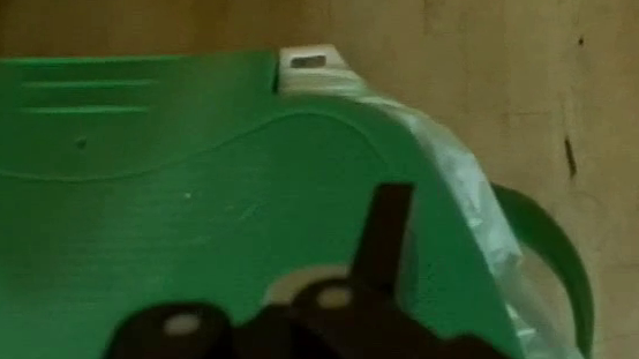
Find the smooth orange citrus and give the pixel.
not in view
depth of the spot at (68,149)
10.0 in
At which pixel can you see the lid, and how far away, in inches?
(83,255), 9.6 in
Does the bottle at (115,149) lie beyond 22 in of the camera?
not visible
